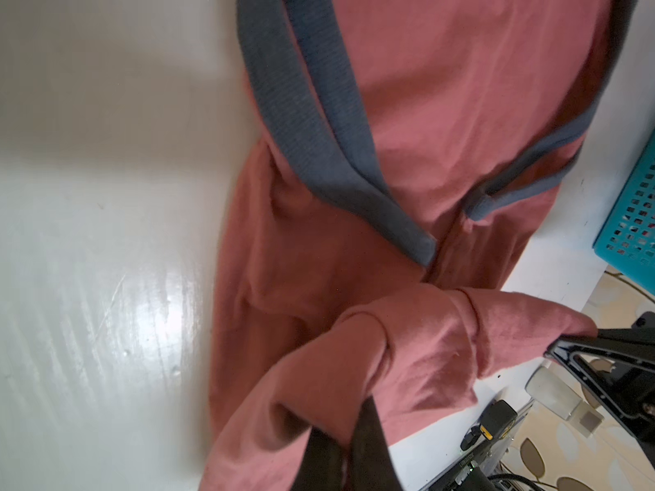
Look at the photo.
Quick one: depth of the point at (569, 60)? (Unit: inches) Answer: The range from the camera to the point at (569, 60) is 6.2 in.
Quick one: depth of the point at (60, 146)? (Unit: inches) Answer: The range from the camera to the point at (60, 146) is 3.4 in.
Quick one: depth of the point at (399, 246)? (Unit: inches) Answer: The range from the camera to the point at (399, 246) is 5.7 in.
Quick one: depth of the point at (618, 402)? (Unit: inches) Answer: The range from the camera to the point at (618, 402) is 8.2 in.
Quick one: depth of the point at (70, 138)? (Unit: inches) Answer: The range from the camera to the point at (70, 138) is 3.4 in.
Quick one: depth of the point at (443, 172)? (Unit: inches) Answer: The range from the camera to the point at (443, 172) is 5.9 in.
